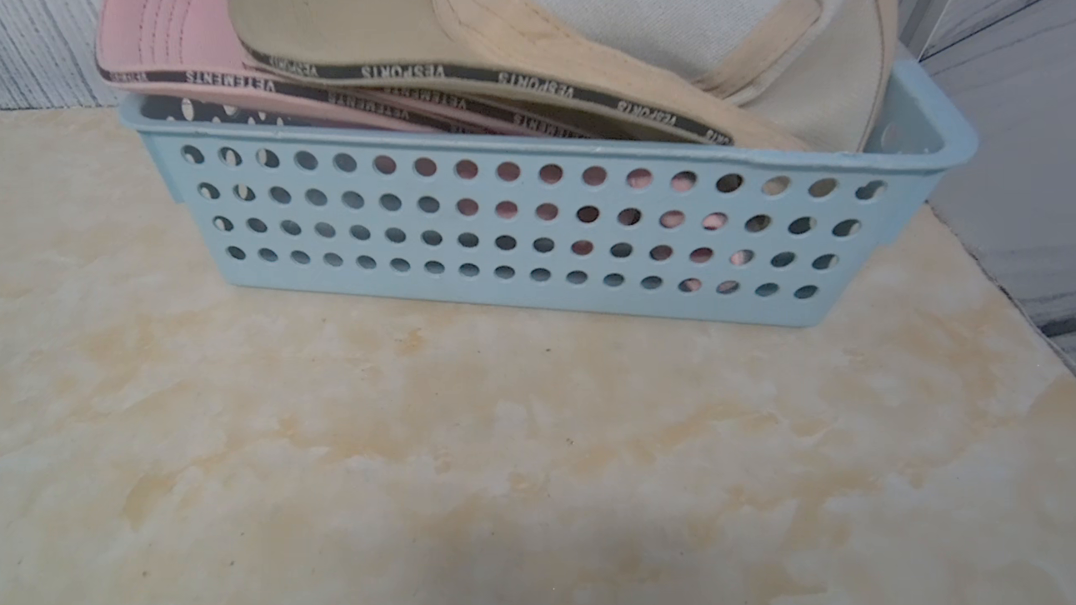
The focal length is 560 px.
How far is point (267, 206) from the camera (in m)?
0.220
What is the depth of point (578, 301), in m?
0.232
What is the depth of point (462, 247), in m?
0.222
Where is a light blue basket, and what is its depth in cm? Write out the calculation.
Location: (718, 233)
Edges: (198, 223), (931, 189)
Apparent size = √((931 - 198)² + (223 - 189)²) = 734 px
Actual size ≈ 26.8 cm
Distance from the camera = focal length · actual size / apparent size = 560 · 26.8 / 734 = 20.4 cm
